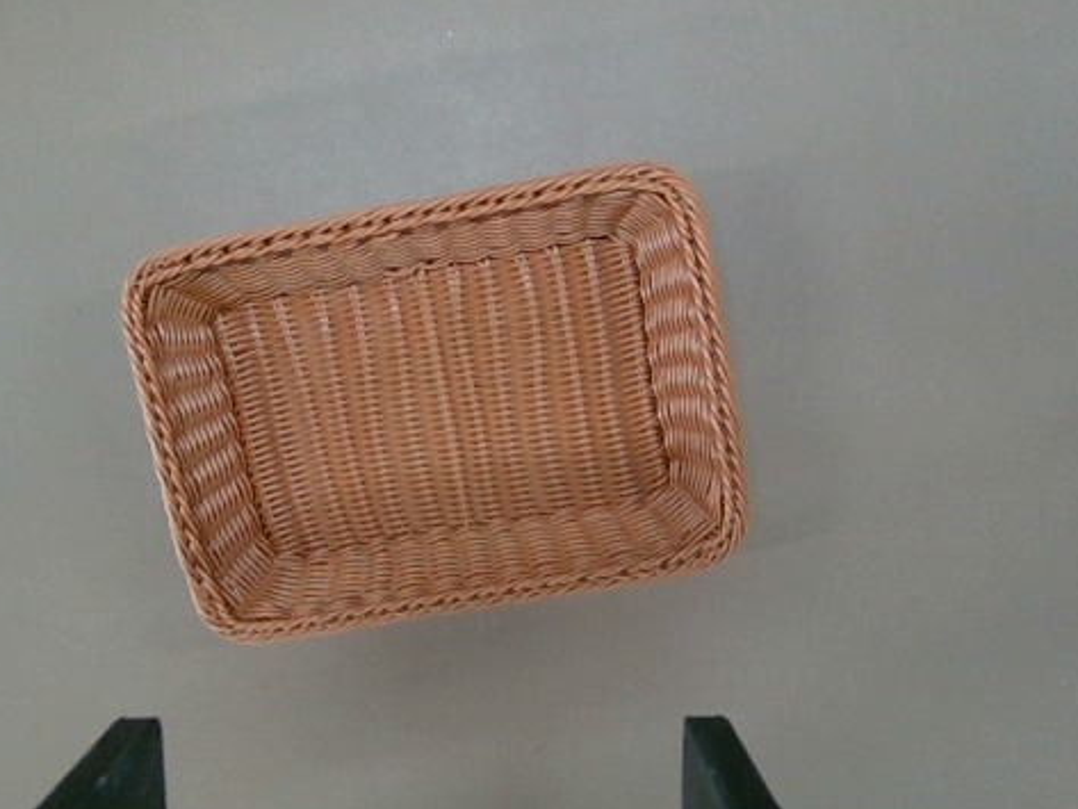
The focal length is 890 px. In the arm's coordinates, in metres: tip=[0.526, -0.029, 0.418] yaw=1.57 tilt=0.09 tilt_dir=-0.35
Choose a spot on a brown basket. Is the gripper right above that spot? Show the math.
Brown basket: pixel (429, 217)
Where the gripper would land: (485, 388)
Offset right in the image ≈ -0.029 m
Offset up in the image ≈ 0.109 m
Image right, in the arm's axes = (cos(yaw), sin(yaw)) = (cos(1.57), sin(1.57)) = (0.001, 1.000)
Image up, in the arm's axes = (-sin(yaw), cos(yaw)) = (-1.000, 0.001)
Move = offset right × image right + offset up × image up = -0.029 × (0.001, 1.000) + 0.109 × (-1.000, 0.001) = (-0.109, -0.029) m
Target = tip + move = (0.526, -0.029) + (-0.109, -0.029) = (0.417, -0.058) m
Distance to move = √((-0.109)² + (-0.029)²) = 0.113 m
Lined up (within 0.02 m)? 0.113 ≥ 0.02, so no
